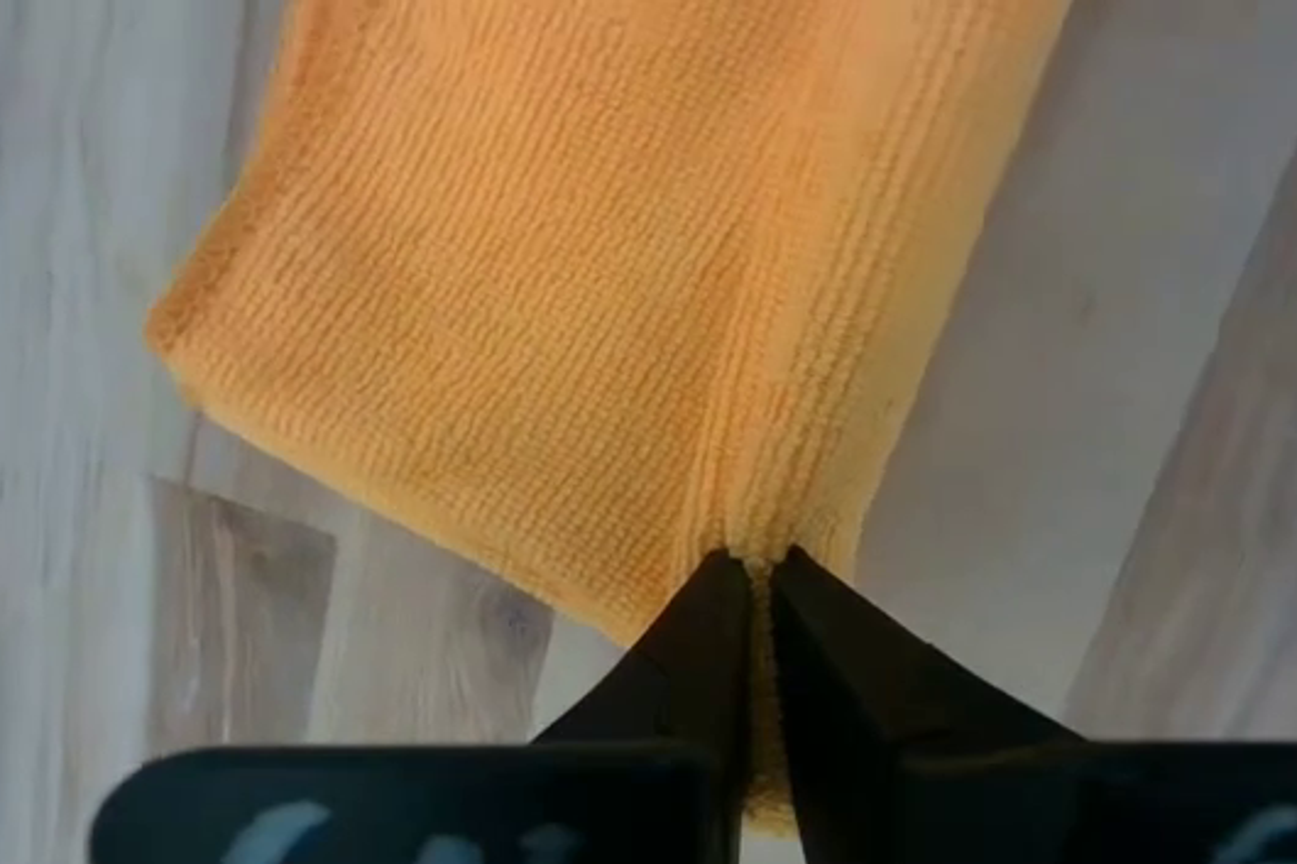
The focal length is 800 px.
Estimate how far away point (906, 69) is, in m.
0.100
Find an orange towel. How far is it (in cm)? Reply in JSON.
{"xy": [559, 297], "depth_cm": 12.1}
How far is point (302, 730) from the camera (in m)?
0.154
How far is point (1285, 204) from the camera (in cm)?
10.7
